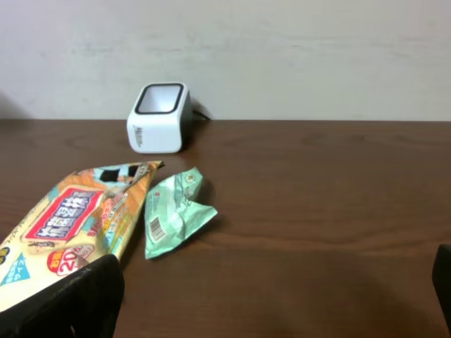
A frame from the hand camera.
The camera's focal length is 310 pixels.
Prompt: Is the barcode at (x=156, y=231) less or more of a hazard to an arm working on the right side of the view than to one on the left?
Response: less

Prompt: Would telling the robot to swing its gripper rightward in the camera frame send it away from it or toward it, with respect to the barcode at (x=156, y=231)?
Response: away from it

